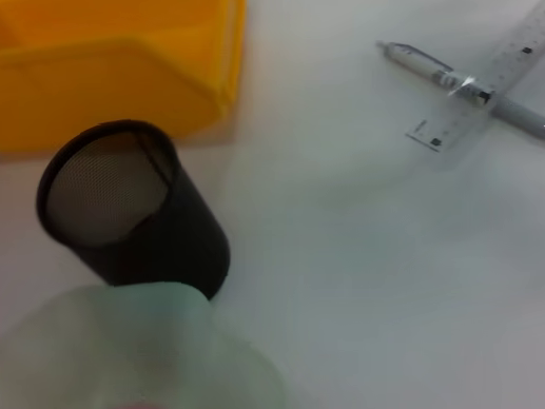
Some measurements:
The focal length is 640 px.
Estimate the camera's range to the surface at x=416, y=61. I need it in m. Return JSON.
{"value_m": 0.453}
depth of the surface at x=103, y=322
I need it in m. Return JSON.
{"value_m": 0.370}
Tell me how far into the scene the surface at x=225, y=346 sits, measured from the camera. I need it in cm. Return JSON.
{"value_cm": 33.8}
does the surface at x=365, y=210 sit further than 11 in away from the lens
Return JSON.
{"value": true}
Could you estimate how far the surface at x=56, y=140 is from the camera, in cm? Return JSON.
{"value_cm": 48.8}
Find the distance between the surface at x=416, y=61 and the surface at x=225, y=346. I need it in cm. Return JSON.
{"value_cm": 24.3}
